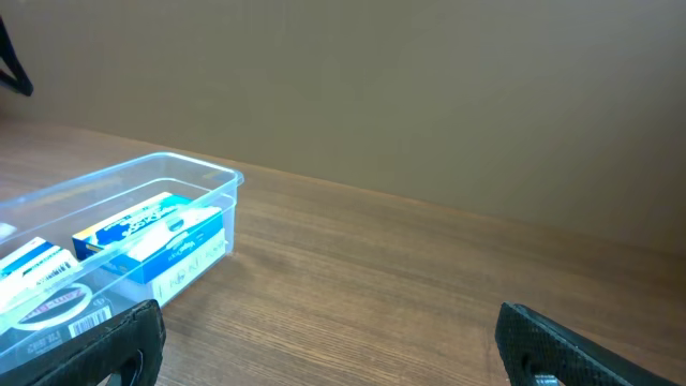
Relative to the gripper, the container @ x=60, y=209 is on the left.
Projected onto the approach axis, the distance from the fingertips to the container comes to 222 mm.
